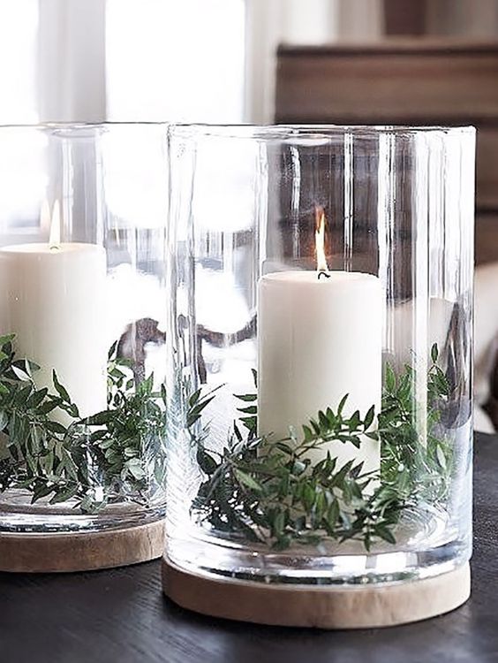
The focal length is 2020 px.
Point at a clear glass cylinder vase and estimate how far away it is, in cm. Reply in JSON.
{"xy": [321, 353], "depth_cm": 118.1}
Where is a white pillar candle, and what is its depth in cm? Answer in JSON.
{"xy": [320, 353], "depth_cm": 118.1}
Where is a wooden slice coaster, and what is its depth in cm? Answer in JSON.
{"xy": [319, 598], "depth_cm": 115.8}
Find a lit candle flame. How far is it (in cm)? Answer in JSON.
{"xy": [320, 242], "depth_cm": 119.7}
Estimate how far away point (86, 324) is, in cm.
129.9
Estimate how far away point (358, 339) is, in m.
1.187
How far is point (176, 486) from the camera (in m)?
1.218
